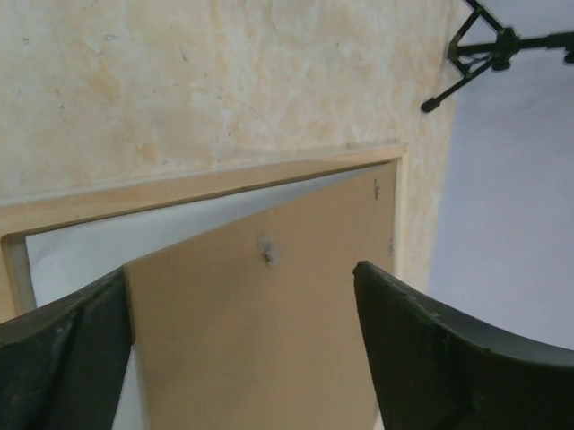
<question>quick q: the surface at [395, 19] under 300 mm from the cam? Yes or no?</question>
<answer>no</answer>
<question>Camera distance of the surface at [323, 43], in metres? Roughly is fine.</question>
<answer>about 0.37 m</answer>
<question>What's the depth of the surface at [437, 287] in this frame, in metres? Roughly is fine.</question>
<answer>about 0.64 m</answer>
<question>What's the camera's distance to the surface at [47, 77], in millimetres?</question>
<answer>about 204 mm</answer>
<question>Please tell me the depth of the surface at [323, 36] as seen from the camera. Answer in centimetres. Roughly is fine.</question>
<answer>about 36 cm</answer>
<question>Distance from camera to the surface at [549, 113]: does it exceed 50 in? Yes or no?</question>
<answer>no</answer>
